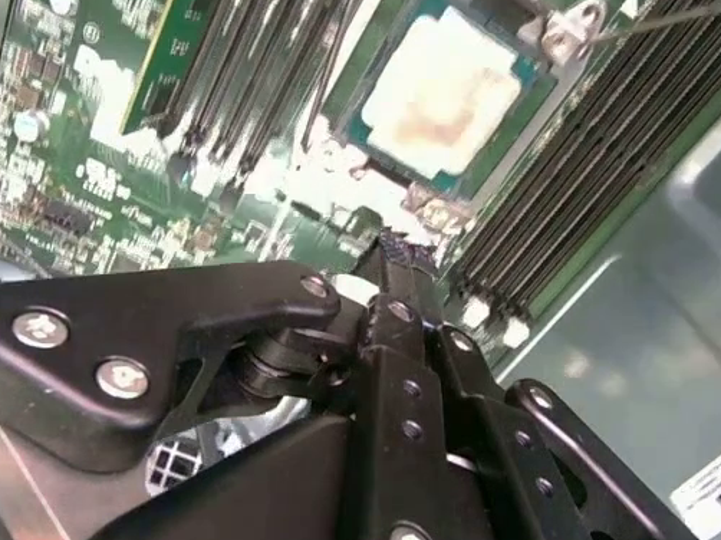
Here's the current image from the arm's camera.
Input: I'd like to know the width of the cpu at [451, 86]. Measure in mm.
Output: About 43mm
Input: How far is the cpu at [451, 86] from where the picture was taken in mm?
Output: About 188mm
